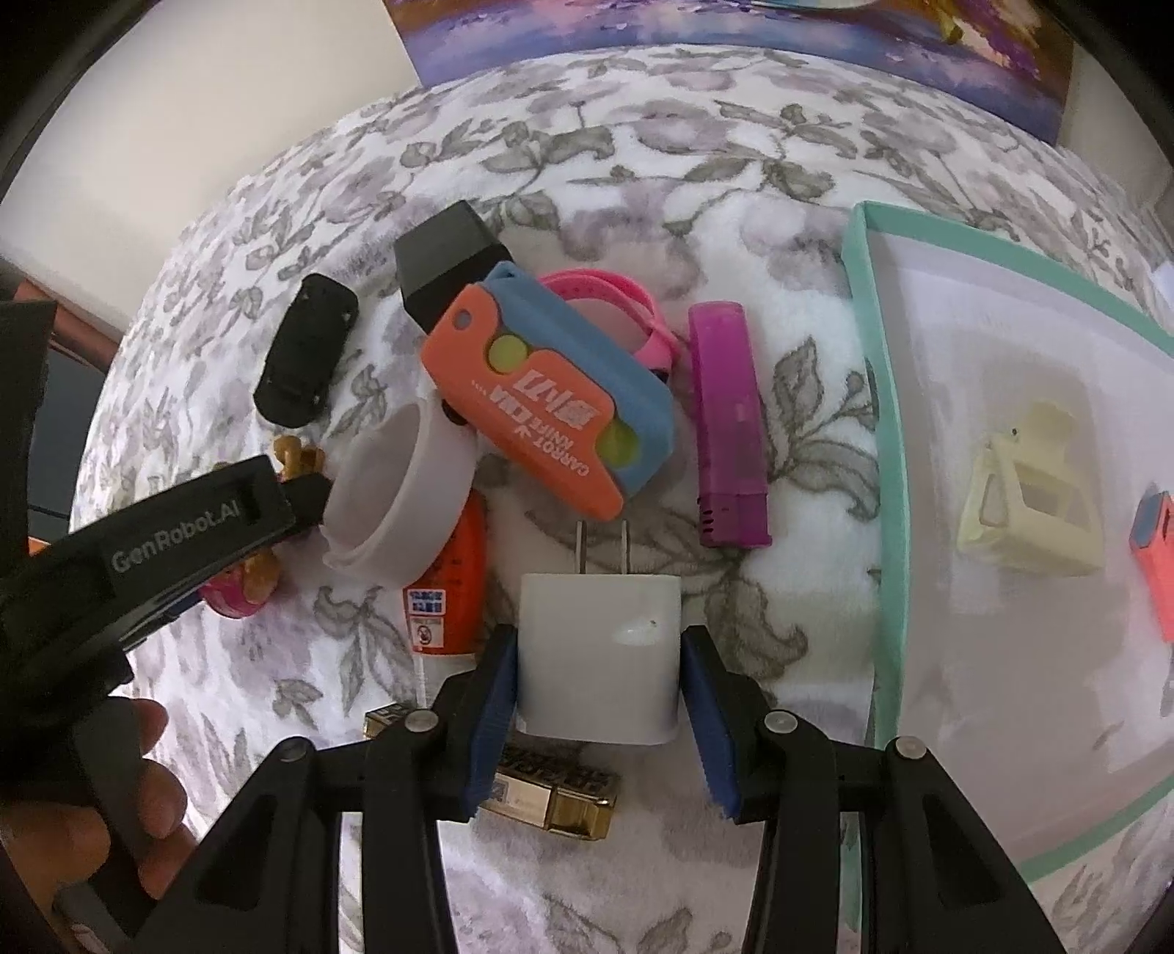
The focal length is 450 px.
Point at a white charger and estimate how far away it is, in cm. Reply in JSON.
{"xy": [596, 637], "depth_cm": 10.7}
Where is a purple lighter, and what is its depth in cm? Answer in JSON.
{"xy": [731, 459], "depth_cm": 12.3}
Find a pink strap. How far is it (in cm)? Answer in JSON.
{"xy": [617, 289], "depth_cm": 13.3}
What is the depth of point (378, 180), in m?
0.211
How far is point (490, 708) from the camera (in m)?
0.084
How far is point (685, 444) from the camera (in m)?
0.136
